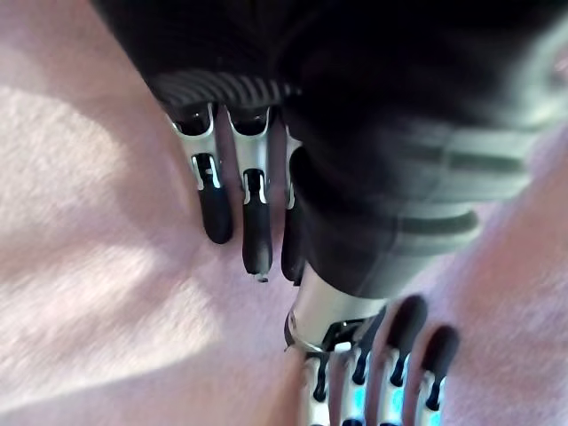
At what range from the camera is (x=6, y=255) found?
0.116 m

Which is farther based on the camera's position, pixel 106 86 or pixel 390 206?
pixel 106 86

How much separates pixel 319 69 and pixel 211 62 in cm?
3.4

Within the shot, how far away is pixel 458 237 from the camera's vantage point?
0.056 m

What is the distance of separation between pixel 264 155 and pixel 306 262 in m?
0.081

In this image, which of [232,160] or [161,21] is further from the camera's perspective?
[232,160]

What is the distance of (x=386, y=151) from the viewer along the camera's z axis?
4.5cm

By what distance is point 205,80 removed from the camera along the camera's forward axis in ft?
0.251

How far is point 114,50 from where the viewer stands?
11.6 centimetres

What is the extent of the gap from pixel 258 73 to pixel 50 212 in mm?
114

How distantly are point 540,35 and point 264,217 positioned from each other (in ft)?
0.379

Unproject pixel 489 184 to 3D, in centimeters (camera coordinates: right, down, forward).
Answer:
(3.8, -0.8, 5.2)

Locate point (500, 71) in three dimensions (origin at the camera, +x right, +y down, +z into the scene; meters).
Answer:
(0.032, -0.023, 0.041)

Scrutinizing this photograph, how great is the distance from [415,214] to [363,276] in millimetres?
17

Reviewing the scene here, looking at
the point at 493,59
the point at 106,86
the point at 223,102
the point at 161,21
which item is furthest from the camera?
the point at 106,86

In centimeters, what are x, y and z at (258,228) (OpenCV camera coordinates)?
(-1.7, 0.3, 13.9)

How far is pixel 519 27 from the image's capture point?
38 mm

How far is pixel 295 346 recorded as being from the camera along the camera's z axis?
4.15 inches

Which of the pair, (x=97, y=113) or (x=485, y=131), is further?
(x=97, y=113)

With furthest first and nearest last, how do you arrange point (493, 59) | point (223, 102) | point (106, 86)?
1. point (106, 86)
2. point (223, 102)
3. point (493, 59)

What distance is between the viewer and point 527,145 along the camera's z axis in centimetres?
5.1

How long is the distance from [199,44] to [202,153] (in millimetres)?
70

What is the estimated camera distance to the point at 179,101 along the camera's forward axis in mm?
89
